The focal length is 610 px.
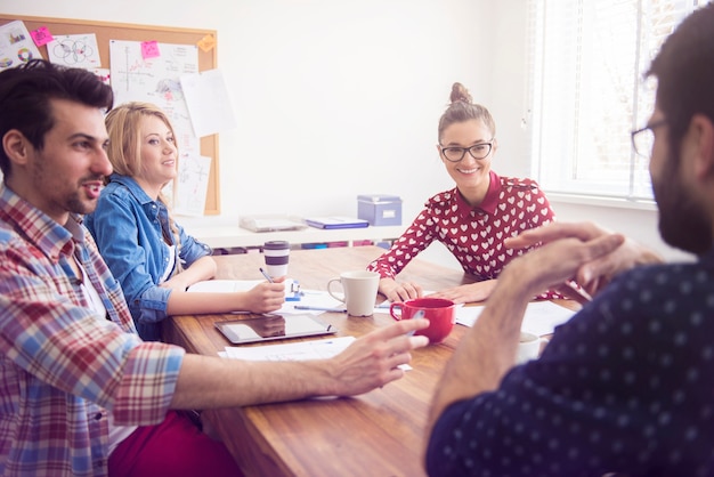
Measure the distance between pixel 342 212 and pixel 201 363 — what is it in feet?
9.30

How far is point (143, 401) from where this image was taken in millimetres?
970

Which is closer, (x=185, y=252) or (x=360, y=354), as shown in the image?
(x=360, y=354)

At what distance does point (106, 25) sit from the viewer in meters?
3.19

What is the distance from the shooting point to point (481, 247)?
2.10 metres

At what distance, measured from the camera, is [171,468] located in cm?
121

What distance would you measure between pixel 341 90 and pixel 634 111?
1.65 meters

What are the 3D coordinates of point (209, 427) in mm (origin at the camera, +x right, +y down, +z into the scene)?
(-327, 418, 1358)

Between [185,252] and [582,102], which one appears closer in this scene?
[185,252]

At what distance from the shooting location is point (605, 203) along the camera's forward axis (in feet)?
10.5

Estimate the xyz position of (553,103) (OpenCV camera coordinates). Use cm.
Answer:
(117, -81, 366)

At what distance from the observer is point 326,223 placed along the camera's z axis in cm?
336

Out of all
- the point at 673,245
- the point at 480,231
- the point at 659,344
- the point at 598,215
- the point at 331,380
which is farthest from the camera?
the point at 598,215

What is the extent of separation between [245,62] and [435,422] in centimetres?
312

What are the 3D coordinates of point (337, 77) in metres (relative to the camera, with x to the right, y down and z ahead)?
(-0.12, -0.98, 3.72)

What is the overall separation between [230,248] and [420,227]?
1319mm

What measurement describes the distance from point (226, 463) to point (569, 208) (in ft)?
9.09

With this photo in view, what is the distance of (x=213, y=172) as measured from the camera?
3.46 meters

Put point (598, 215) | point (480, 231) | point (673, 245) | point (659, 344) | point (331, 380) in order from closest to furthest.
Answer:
point (659, 344)
point (673, 245)
point (331, 380)
point (480, 231)
point (598, 215)

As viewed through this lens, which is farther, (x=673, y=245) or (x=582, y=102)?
(x=582, y=102)

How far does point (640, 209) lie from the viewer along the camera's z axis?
9.80ft

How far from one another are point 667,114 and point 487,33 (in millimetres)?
3666

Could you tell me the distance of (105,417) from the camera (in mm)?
1178
